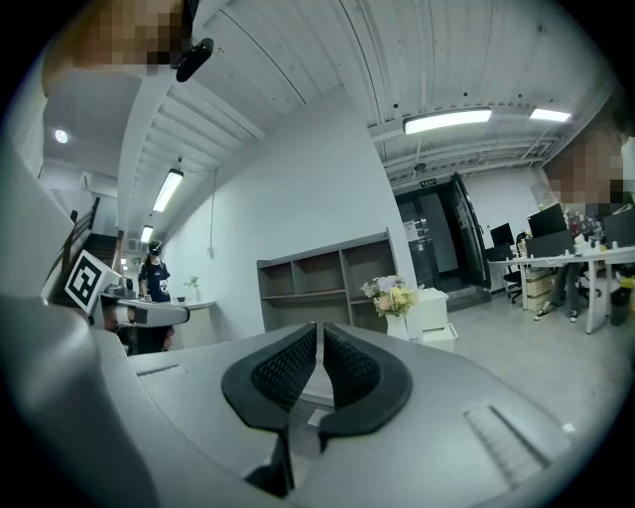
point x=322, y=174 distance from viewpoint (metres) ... 1.0
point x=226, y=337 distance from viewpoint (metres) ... 1.3
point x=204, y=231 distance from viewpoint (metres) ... 1.7
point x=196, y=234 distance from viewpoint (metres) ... 1.8
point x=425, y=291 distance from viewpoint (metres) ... 1.2
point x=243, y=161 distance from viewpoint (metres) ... 1.5
